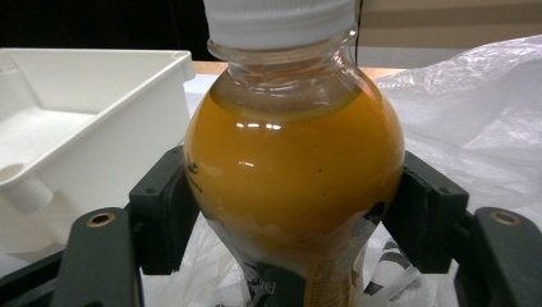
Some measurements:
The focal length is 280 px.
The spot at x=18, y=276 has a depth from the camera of 6.0 centimetres.
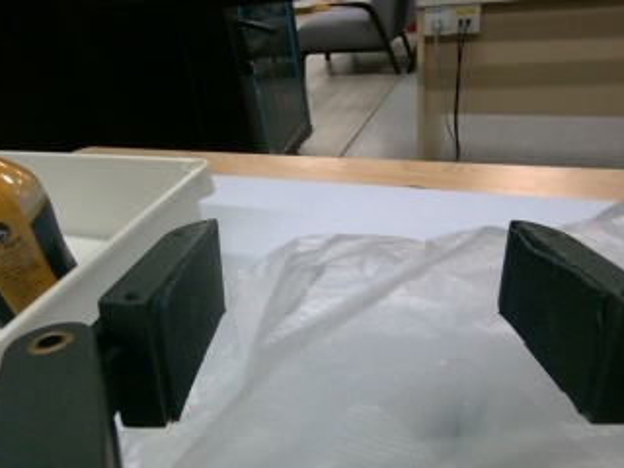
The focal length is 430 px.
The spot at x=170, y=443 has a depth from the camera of 21.8 centimetres.
